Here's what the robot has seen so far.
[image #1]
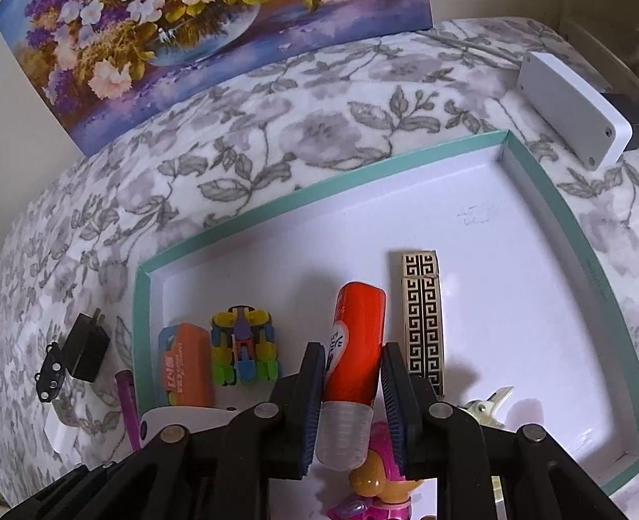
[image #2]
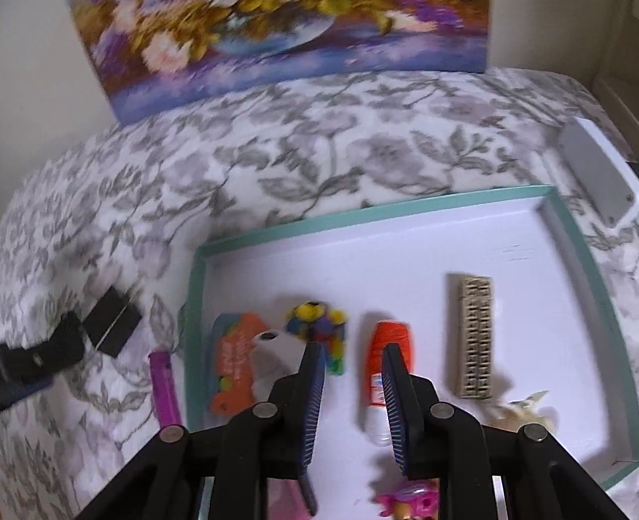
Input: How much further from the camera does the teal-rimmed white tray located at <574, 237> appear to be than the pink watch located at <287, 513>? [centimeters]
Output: 2.7 centimetres.
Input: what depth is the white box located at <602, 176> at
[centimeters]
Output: 18.8 centimetres.
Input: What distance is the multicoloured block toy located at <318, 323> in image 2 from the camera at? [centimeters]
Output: 17.3 centimetres.
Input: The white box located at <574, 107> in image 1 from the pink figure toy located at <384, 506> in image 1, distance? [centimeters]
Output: 28.7 centimetres.
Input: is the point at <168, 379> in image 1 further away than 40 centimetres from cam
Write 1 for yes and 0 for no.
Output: 0
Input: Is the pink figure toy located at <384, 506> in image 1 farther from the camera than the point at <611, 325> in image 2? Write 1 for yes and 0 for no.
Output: 0
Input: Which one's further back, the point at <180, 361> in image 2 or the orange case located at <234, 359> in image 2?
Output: The point at <180, 361> in image 2.
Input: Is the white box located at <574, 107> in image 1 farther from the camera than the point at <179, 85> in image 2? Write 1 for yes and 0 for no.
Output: 0
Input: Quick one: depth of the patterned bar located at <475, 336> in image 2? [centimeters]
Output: 16.9 centimetres.
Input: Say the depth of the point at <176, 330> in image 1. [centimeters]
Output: 18.7 centimetres.
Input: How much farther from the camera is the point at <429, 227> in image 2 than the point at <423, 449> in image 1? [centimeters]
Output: 16.0 centimetres.
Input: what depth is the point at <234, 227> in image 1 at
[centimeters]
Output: 20.4 centimetres.
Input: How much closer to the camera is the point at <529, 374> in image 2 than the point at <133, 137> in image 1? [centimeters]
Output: 21.8 centimetres.
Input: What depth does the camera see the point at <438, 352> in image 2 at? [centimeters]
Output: 18.3 centimetres.
